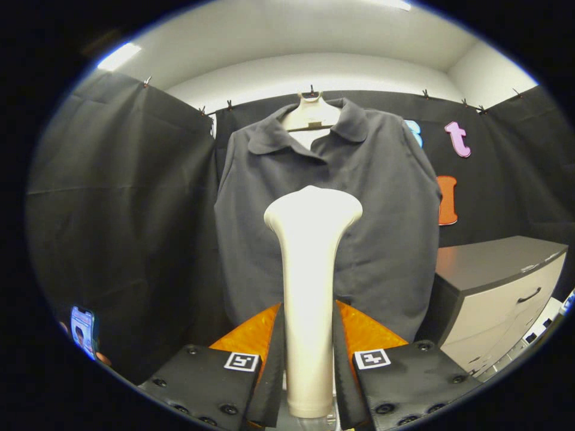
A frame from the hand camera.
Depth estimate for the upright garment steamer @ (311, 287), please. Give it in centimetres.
12.1 cm.

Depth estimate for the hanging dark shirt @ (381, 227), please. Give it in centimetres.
32.4 cm.

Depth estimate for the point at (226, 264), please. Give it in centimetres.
36.4 cm.

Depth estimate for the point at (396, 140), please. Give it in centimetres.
34.3 cm.

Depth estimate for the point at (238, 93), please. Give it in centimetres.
153.8 cm.

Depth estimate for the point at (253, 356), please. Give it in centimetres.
6.4 cm.

